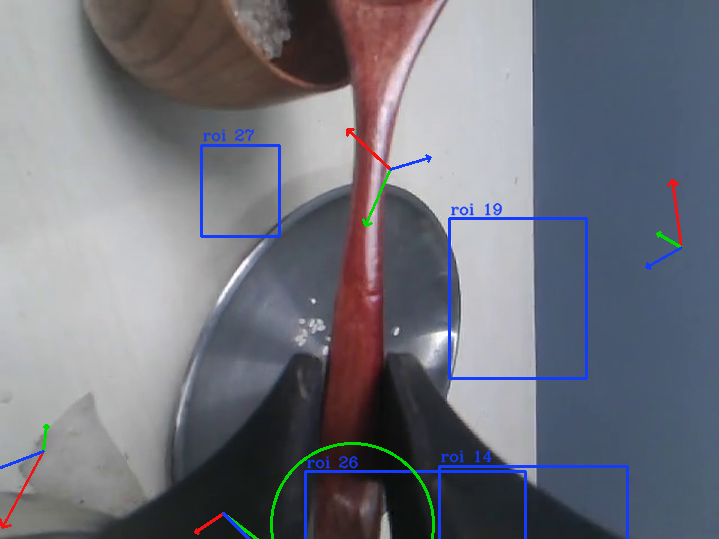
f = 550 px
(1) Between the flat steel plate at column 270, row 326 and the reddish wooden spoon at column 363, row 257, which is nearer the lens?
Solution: reddish wooden spoon
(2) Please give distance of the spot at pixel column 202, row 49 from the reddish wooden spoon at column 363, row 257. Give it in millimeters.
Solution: 70
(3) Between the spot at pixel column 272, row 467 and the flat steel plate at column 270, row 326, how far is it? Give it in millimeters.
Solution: 176
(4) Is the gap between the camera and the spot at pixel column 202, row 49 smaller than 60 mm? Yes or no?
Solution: No.
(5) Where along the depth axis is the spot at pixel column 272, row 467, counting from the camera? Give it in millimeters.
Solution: 74
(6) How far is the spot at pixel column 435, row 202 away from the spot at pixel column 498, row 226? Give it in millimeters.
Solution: 83
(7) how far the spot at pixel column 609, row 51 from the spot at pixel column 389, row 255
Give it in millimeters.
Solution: 201
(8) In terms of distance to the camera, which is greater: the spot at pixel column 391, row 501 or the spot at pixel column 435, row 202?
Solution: spot at pixel column 435, row 202
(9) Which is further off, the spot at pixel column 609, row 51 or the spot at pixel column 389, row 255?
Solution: spot at pixel column 609, row 51
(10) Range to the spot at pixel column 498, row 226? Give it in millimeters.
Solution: 392
